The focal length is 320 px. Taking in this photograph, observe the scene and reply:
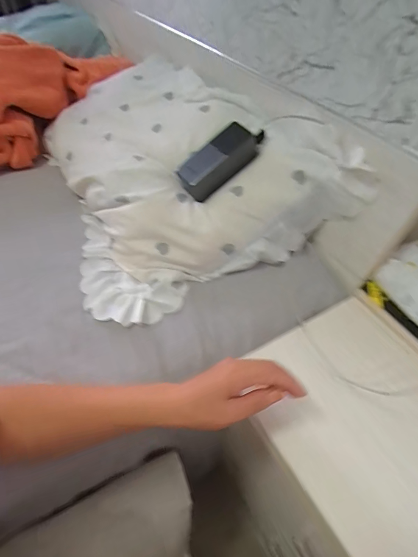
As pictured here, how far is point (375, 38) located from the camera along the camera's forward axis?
16.12 inches

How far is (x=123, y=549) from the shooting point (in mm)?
422

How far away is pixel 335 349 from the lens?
45.9cm

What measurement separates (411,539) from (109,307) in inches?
17.40

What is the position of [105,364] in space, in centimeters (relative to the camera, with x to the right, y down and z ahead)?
(-13.6, 11.4, 42.1)

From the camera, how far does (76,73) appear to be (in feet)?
2.93

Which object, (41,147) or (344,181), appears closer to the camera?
(344,181)

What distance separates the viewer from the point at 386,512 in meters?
0.34

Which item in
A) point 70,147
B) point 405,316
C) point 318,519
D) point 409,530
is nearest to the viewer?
point 409,530

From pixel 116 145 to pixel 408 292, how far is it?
554mm

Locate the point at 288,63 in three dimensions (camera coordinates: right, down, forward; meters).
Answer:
(0.131, -0.354, 0.528)

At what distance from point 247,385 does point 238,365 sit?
0.070 ft

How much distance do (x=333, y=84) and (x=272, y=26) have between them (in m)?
0.16

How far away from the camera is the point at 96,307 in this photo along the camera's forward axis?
475 mm

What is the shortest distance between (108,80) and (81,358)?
687 mm

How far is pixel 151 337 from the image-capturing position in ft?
1.46

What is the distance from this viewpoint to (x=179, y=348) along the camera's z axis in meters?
0.43

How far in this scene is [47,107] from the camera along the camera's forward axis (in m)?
0.76

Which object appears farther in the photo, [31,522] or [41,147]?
[41,147]

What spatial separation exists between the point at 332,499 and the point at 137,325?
0.31 m

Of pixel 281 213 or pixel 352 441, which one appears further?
pixel 281 213

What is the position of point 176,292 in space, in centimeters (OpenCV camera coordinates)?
(-4.9, 2.1, 48.6)

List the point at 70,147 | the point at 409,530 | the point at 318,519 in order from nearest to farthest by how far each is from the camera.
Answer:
the point at 409,530
the point at 318,519
the point at 70,147
